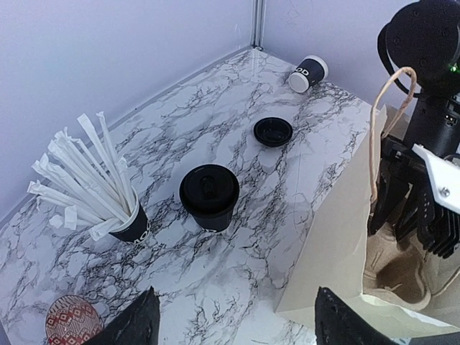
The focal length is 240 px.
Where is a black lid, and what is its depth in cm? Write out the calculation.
Position in the image: (272, 131)
Opposite edges: (254, 132), (292, 132)
Span in pixels = 292 - 254 = 38 px
True span: about 8.7 cm
Depth = focal length * true span / span in pixels = 240 * 8.7 / 38 = 54.9 cm
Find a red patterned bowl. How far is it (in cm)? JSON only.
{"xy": [74, 321], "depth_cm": 31.4}
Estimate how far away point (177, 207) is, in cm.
46.0
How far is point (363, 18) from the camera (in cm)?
54.4
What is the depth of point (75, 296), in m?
0.30
